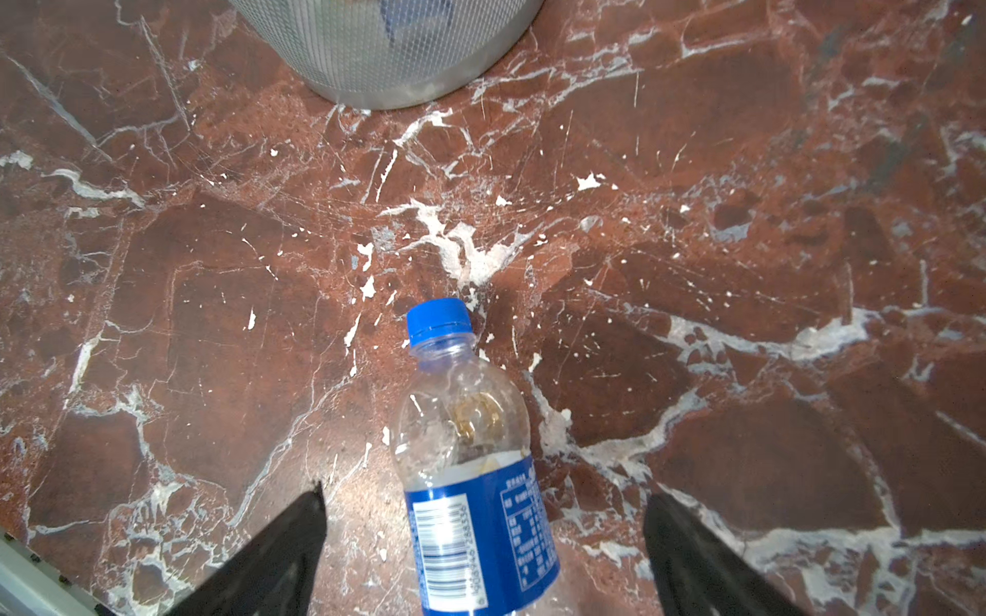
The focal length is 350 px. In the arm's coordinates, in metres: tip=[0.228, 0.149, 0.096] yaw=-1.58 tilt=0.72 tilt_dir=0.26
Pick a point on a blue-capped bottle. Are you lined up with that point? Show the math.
Blue-capped bottle: pixel (460, 426)
Going straight down, the gripper lands at: (497, 479)
Gap right in the picture ≈ -0.014 m
Gap up in the picture ≈ 0.017 m
Picture right, in the arm's axes = (cos(yaw), sin(yaw)) = (cos(-1.58), sin(-1.58)) = (-0.009, -1.000)
Picture up, in the arm's axes = (-sin(yaw), cos(yaw)) = (1.000, -0.009)
Move = gap right × picture right + gap up × picture up = -0.014 × (-0.009, -1.000) + 0.017 × (1.000, -0.009) = (0.017, 0.014) m
Target = tip + move = (0.228, 0.149) + (0.017, 0.014) = (0.245, 0.163) m
Length of the move = √(0.017² + 0.014²) = 0.022 m
Lined up (within 0.02 m)? 0.022 ≥ 0.02, so no
